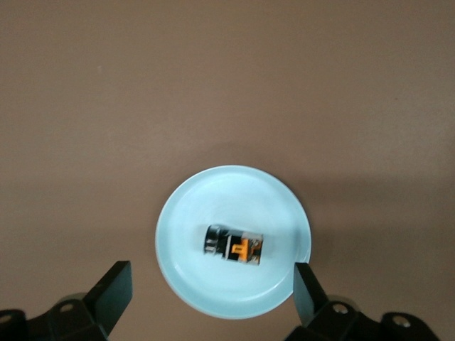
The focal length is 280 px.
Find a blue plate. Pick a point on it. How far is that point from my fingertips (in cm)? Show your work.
Where the fingertips would meet: at (212, 277), depth: about 16.4 cm
Blue plate: at (240, 198), depth: about 34.2 cm
Forward = object depth - fingertip depth = 34.2 - 16.4 = 17.8 cm
Right of the fingertips: about 2.4 cm
Down from the fingertips: about -3.1 cm
Total distance = sqrt(forward^2 + right^2 + down^2) = sqrt(17.8^2 + 2.4^2 + (-3.1)^2) = 18.2 cm
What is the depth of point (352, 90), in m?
0.328
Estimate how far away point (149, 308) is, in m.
0.361
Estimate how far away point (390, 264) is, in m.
0.332
